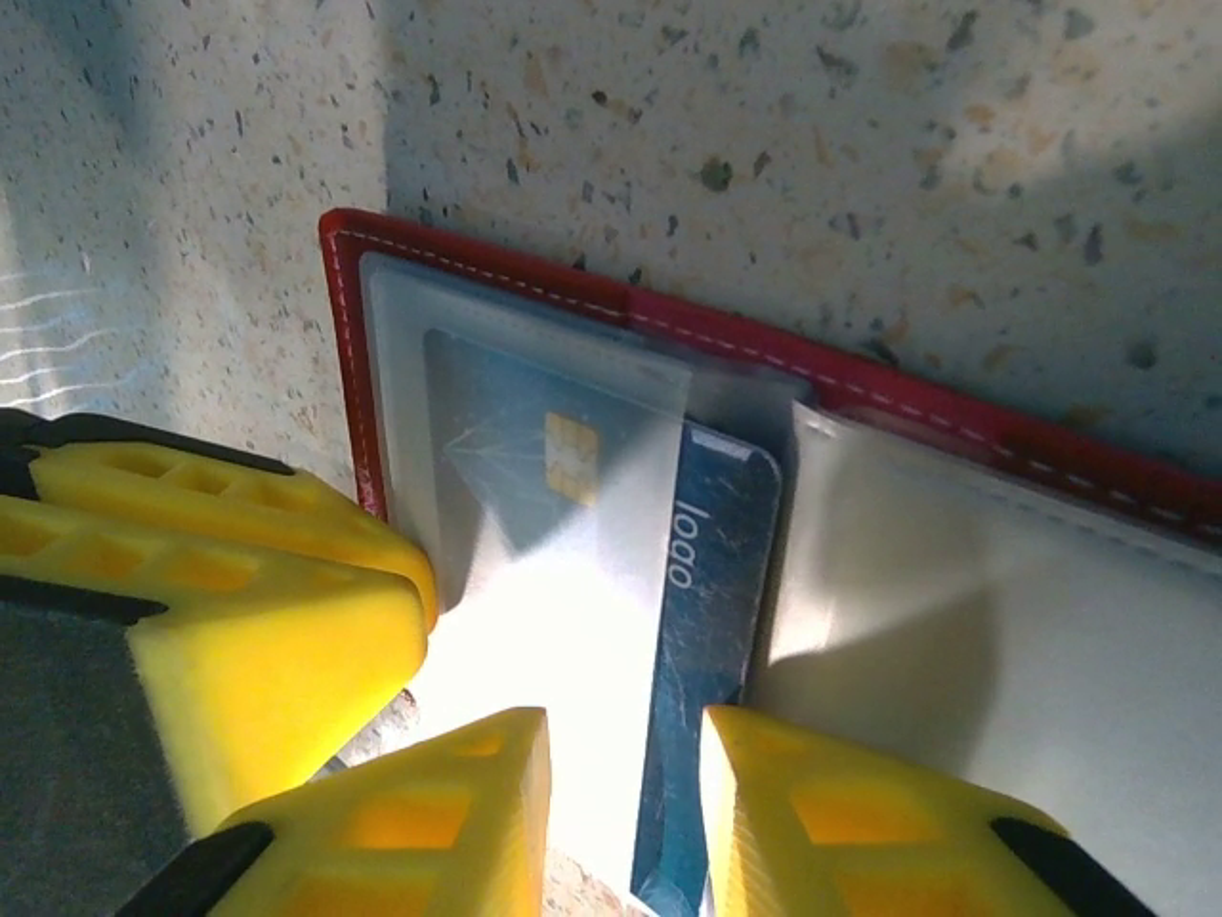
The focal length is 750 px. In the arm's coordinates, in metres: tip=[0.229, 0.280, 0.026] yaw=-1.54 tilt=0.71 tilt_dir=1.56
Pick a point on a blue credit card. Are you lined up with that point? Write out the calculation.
Blue credit card: pixel (728, 488)
Where the gripper would land if it went straight down: (663, 709)
Error right in the image ≈ 0.008 m
Error up in the image ≈ 0.036 m
Image right, in the arm's axes = (cos(yaw), sin(yaw)) = (cos(-1.54), sin(-1.54)) = (0.031, -1.000)
Image up, in the arm's axes = (-sin(yaw), cos(yaw)) = (1.000, 0.031)
Move = error right · image right + error up · image up = 0.008 · (0.031, -1.000) + 0.036 · (1.000, 0.031) = (0.036, -0.007) m
Goal = tip + move = (0.229, 0.280) + (0.036, -0.007) = (0.265, 0.273) m
Distance to move = √(0.036² + (-0.007)²) = 0.037 m
Lined up (within 0.02 m)? 0.037 ≥ 0.02, so no
